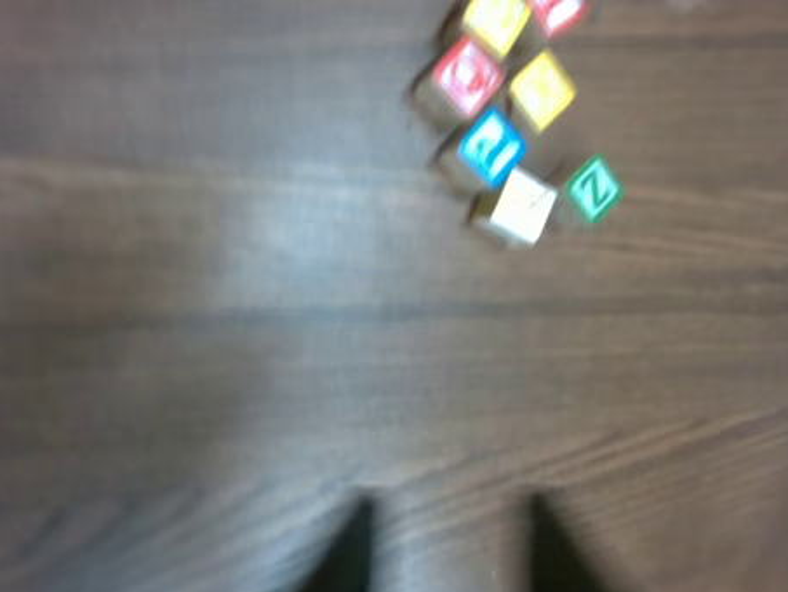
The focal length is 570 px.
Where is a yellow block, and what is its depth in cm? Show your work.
Pixel: (543, 89)
Opposite edges: (522, 70), (561, 110)
Span in pixels = √((561 − 522)² + (110 − 70)²) = 56 px
Physical span ≈ 3.0 cm
Distance from the camera = focal length × physical span / span in pixels = 570 × 3.0 / 56 = 30.5 cm
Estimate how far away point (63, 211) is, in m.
0.255
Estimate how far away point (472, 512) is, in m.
0.346
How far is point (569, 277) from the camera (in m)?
0.355
